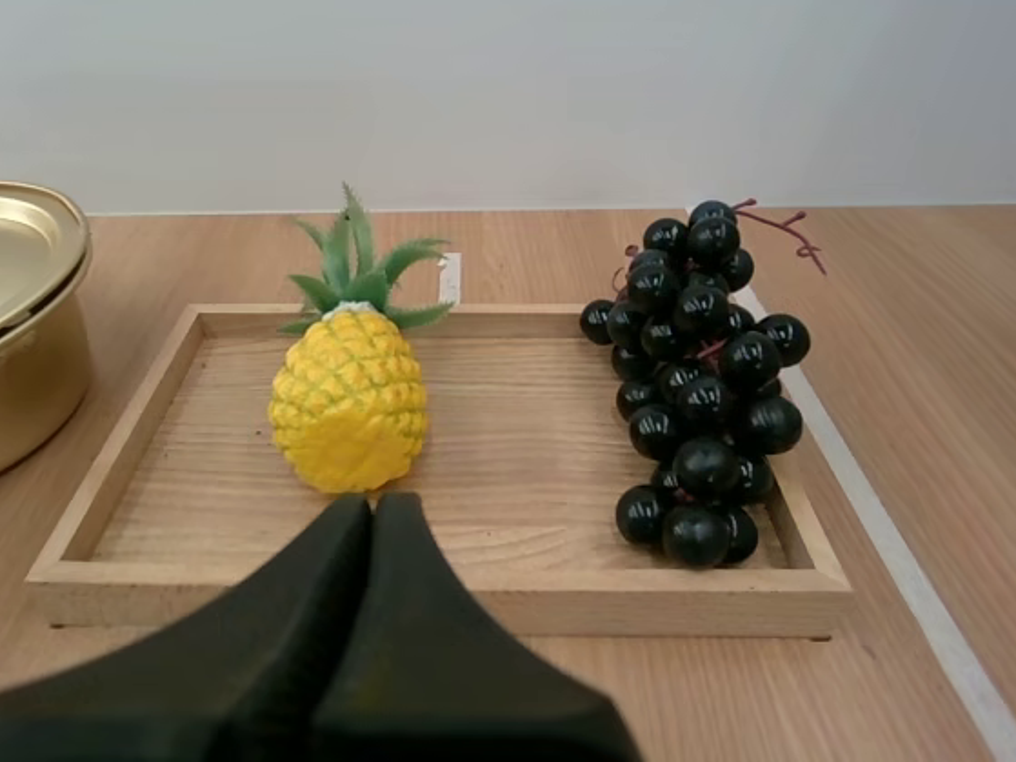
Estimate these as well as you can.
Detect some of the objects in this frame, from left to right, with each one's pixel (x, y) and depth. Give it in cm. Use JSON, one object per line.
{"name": "yellow toy pineapple", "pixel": [348, 406], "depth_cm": 23.6}
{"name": "wooden tray", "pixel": [527, 459], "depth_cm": 28.5}
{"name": "black grape bunch", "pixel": [700, 397], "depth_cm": 24.9}

